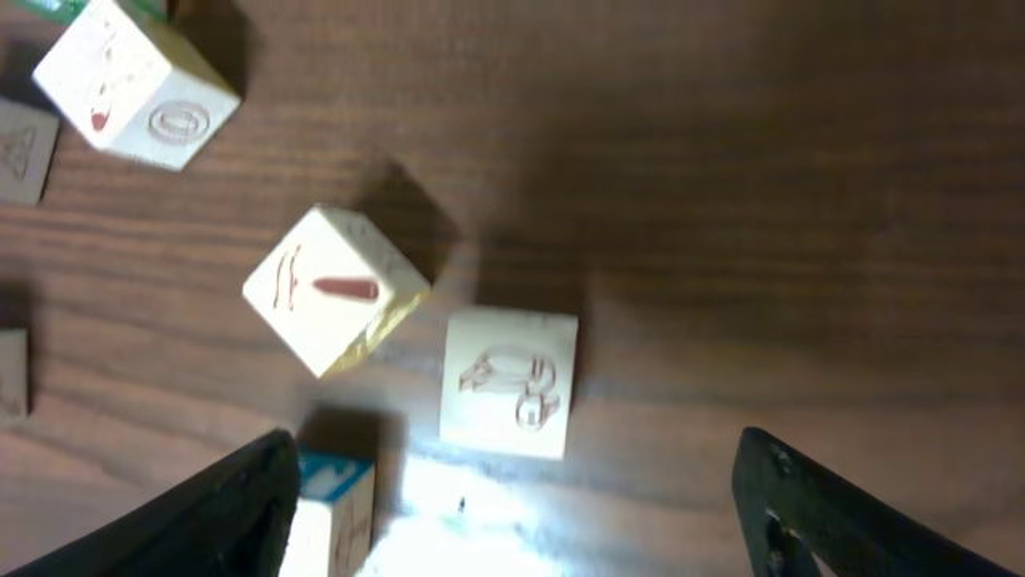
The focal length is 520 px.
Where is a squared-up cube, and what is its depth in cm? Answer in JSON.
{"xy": [510, 385], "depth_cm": 12.1}
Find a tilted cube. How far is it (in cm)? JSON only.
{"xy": [337, 289], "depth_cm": 12.7}
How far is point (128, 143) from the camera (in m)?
0.142
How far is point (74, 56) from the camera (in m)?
0.135
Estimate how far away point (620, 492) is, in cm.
14.7
